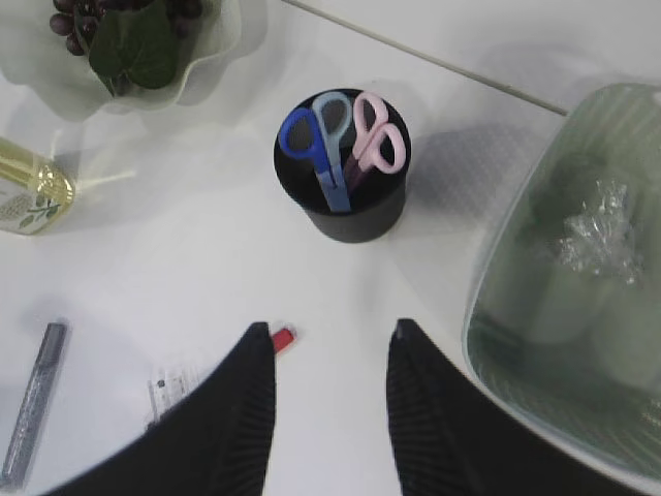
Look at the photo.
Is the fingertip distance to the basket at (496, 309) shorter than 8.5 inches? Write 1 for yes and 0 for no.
0

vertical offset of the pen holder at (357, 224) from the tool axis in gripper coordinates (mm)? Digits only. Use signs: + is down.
58

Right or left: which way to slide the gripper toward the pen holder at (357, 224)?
right

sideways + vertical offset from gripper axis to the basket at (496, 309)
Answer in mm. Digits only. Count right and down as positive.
125, 132

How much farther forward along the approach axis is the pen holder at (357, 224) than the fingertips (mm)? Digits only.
194

